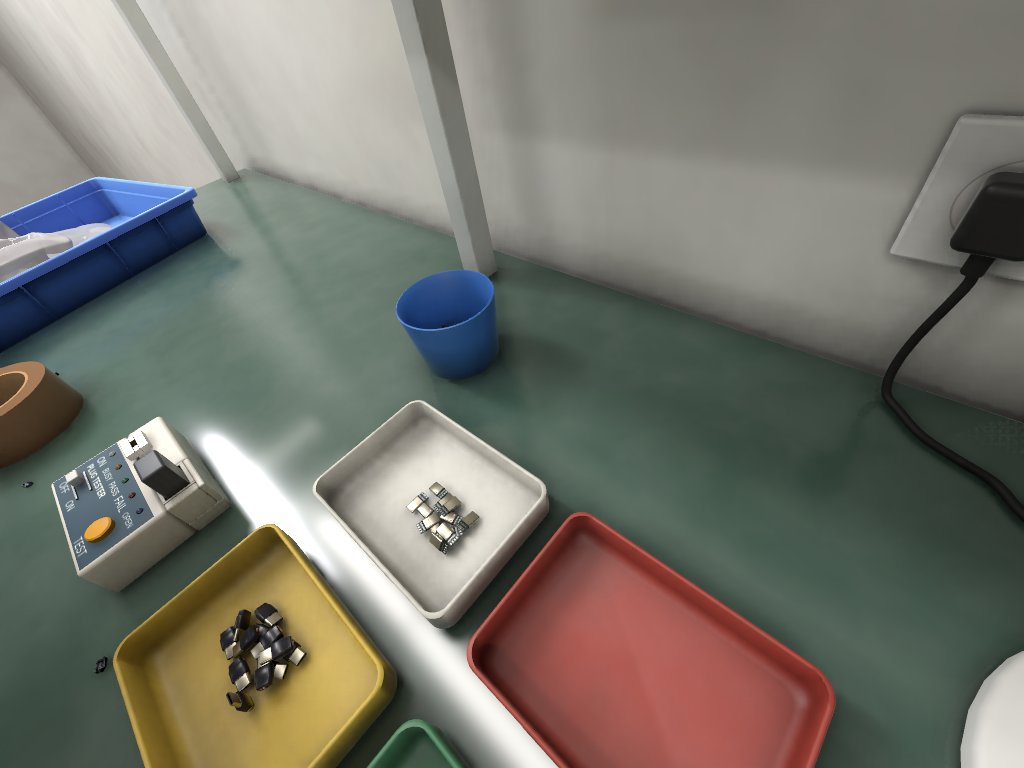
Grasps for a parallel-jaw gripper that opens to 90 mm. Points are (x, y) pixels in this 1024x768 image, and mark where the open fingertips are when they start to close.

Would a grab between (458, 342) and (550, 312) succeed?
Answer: No

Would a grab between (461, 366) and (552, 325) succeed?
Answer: No

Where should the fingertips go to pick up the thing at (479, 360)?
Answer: [[413, 361], [507, 329]]

